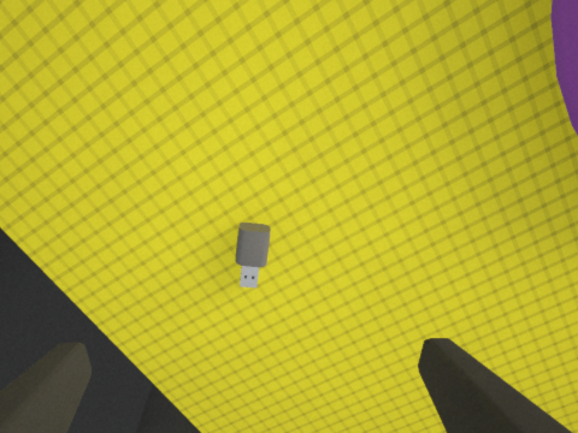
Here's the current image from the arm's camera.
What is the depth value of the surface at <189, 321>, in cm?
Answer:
I'd estimate 17.0 centimeters.
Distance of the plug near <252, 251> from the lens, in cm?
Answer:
Around 14.7 centimeters.
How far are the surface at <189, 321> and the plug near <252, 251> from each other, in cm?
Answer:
It comes to 5.8 centimeters.
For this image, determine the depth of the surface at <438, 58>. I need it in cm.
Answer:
The surface at <438, 58> sits about 13.7 centimeters away.
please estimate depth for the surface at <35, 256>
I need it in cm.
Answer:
About 14.8 centimeters from the camera.
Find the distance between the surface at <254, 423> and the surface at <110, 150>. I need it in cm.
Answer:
Approximately 17.8 centimeters.
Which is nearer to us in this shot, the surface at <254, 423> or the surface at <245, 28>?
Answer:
That's the surface at <245, 28>.
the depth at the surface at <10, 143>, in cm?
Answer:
Roughly 12.9 centimeters from the viewpoint.
